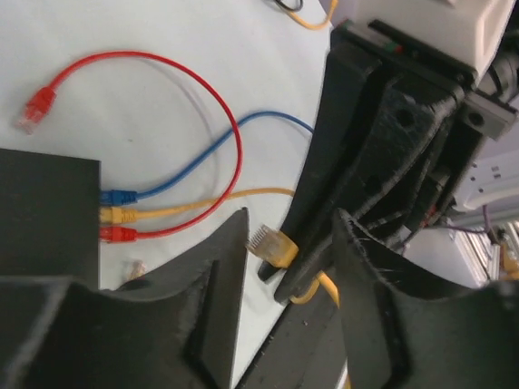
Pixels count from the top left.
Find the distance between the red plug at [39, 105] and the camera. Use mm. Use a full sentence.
In camera coordinates, the red plug at [39, 105] has a depth of 272 mm.
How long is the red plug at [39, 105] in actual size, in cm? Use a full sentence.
Judging from the image, the red plug at [39, 105] is about 4.1 cm long.
